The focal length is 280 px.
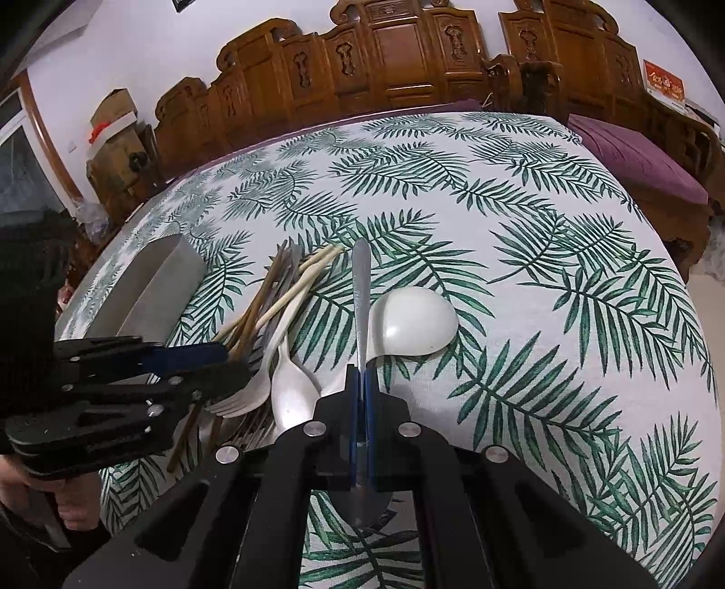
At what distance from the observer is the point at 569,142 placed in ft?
0.98

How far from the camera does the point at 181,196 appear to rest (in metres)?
0.60

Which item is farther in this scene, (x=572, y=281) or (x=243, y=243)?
(x=243, y=243)

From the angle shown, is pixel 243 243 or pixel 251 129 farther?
pixel 251 129

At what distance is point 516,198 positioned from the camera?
0.23 meters

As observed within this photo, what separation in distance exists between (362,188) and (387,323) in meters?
0.21

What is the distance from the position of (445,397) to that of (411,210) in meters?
0.18

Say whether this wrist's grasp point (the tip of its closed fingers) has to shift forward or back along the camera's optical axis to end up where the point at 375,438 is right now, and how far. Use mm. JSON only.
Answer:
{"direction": "back", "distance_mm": 50}

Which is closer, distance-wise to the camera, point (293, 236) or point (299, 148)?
point (293, 236)

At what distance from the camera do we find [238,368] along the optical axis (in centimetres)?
14.7

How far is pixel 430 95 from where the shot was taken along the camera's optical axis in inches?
34.87

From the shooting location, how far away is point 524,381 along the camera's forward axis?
134 mm

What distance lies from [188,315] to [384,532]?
0.863 feet

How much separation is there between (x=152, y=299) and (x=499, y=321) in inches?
11.79

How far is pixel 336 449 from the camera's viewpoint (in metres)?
0.07

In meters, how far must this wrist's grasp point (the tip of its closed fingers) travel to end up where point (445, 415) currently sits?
0.05

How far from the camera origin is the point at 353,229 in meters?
0.26

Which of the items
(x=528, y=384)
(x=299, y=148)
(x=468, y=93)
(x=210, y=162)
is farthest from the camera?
(x=210, y=162)

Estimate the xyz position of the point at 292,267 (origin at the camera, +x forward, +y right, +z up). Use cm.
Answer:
(22.8, -5.7, 3.2)

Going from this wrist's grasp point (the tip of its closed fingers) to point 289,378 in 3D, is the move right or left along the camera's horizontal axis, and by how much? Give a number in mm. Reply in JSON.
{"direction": "left", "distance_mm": 43}

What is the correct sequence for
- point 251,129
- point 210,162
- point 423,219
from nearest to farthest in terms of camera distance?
point 423,219
point 251,129
point 210,162

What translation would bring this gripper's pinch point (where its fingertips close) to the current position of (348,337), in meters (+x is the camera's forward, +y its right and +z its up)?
(0.057, -0.010, 0.015)

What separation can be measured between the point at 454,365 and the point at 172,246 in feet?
1.12

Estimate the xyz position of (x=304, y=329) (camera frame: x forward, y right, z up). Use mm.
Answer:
(200, -41, -17)

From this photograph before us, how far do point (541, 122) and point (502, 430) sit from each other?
566 millimetres

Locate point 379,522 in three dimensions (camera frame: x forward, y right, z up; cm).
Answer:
(10.9, 0.9, -10.9)

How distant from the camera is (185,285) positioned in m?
0.26
